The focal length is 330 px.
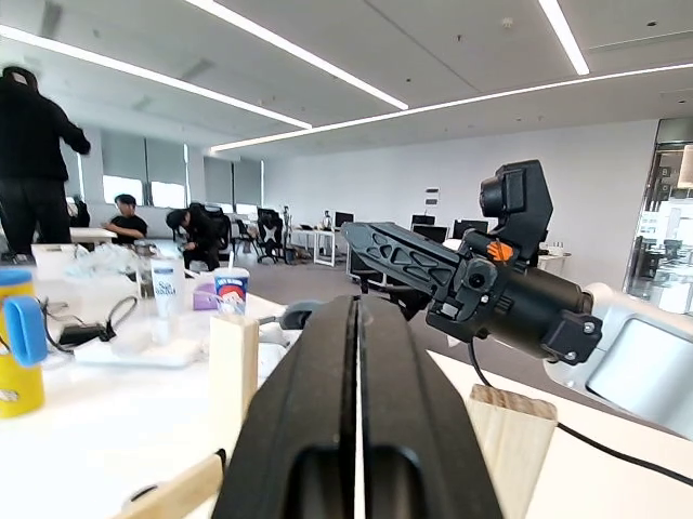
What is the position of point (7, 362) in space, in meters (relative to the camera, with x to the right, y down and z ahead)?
(-0.496, 0.113, 0.462)

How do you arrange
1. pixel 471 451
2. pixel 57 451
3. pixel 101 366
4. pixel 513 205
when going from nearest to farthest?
1. pixel 471 451
2. pixel 513 205
3. pixel 57 451
4. pixel 101 366

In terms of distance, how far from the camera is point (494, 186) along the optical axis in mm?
219

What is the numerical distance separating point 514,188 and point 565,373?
0.413ft

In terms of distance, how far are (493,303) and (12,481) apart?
1.785ft

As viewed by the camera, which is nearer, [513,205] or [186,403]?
[513,205]

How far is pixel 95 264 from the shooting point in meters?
1.441

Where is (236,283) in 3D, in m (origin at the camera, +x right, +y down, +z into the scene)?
(-0.315, 0.001, 0.881)

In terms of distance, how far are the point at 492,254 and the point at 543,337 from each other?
0.062 metres

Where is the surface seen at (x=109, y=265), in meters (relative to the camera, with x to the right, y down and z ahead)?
(-1.090, -0.081, 1.470)

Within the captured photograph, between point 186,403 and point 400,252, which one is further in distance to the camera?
point 186,403

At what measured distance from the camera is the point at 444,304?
0.703 ft

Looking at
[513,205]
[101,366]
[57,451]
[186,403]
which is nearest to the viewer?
[513,205]

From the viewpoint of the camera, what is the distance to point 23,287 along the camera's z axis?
47.0cm

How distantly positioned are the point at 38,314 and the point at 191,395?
24.3cm

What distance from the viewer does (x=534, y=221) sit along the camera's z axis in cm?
21.3

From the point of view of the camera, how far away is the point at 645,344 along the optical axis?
19.6cm

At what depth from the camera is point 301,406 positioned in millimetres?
63

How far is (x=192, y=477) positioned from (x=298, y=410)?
201 millimetres

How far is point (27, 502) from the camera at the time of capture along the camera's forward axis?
0.335 meters

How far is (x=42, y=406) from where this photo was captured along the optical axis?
511 millimetres

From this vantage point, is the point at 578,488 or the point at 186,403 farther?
the point at 186,403

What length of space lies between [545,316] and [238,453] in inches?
8.15
